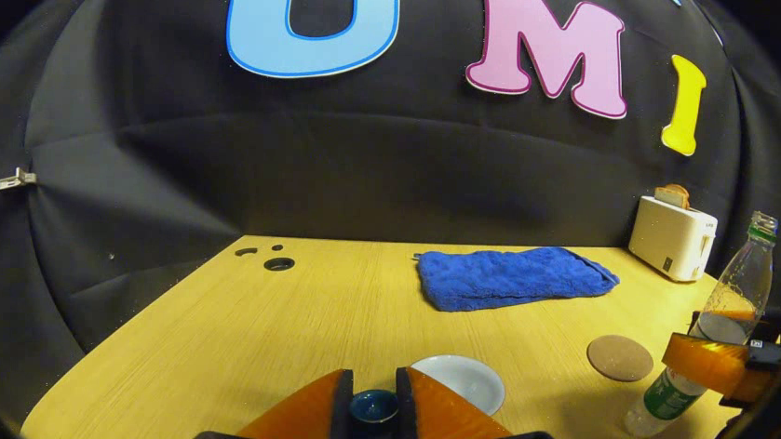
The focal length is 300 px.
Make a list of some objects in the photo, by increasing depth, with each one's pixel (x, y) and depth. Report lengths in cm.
- white plate: [472, 379], 20.9 cm
- blue towel: [478, 280], 42.1 cm

